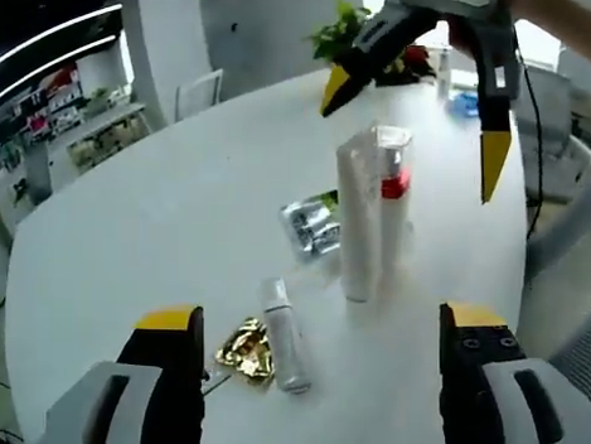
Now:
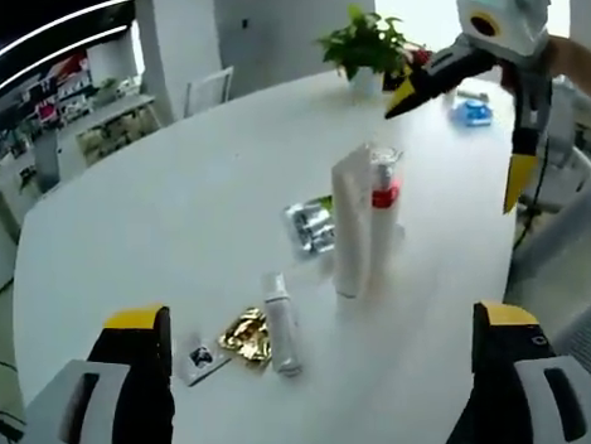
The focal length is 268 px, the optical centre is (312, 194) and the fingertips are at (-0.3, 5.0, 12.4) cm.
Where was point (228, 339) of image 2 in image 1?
[226, 355]
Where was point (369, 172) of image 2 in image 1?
[377, 158]
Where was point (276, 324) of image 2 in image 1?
[278, 336]
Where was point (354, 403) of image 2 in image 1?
[370, 419]
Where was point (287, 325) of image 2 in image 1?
[290, 337]
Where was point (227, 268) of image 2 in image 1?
[222, 274]
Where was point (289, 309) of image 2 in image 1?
[292, 319]
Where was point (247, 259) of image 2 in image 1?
[244, 264]
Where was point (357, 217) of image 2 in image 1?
[366, 208]
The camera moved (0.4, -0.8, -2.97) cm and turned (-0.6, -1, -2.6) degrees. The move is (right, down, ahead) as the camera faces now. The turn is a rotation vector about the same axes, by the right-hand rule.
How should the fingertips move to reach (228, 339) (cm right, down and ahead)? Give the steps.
Match in image 1: (226, 355)
Lens distortion: too large to triangulate
Depth by eye ≈ 25.4 cm
Right of the camera ≈ -9.3 cm
Down from the camera ≈ 16.0 cm
From the fingertips = (right, down, depth) − fingertips = (-9.3, 16.0, 25.4) − (-0.3, 5.0, 12.4) = (-9.0, 11.0, 13.0) cm
Between the fingers? no
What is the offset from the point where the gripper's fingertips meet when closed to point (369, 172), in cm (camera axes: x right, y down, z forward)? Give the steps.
Match in image 1: (377, 158)
Lens distortion: small
Without the rotation = (377, 158) rotated by (0.6, 1, 2.6) degrees = (384, 158)
Shift in x = 384 − 369 = 15 px
Pixels from centre = 384 − 312 = 72 px
Depth = (focal length × move right − pixels from centre × move ahead) ÷ shift = (268 × 0.4 − 72 × (-2.97)) ÷ 15 = (107.2 − (-213.84)) ÷ 15 = 321.04 ÷ 15 = 21.4 cm
Right of the camera ≈ 4.7 cm
Down from the camera ≈ -1.8 cm
From the fingertips = (right, down, depth) − fingertips = (4.7, -1.8, 21.4) − (-0.3, 5.0, 12.4) = (5.0, -6.8, 9.0) cm
Between the fingers? no
